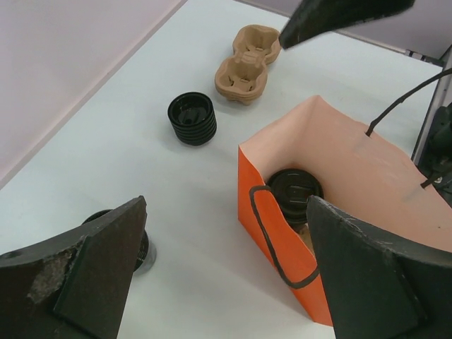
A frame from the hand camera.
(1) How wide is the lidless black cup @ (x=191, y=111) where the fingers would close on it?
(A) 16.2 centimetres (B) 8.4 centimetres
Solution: (B) 8.4 centimetres
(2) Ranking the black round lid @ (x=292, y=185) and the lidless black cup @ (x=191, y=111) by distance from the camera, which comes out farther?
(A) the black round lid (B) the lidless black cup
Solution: (B) the lidless black cup
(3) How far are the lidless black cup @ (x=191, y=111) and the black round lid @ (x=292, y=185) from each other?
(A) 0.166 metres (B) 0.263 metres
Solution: (B) 0.263 metres
